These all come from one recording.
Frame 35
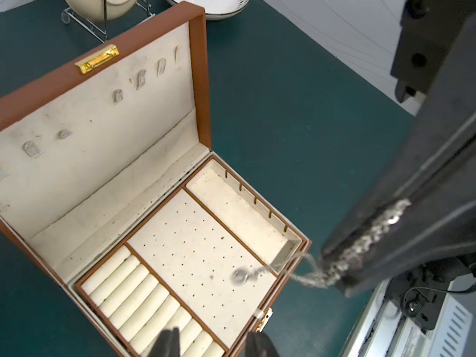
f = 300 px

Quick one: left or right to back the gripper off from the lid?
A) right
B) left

A

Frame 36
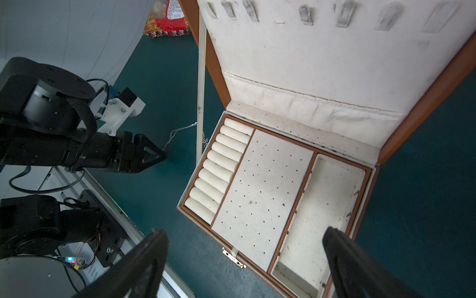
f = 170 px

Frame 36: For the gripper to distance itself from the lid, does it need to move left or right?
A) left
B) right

A

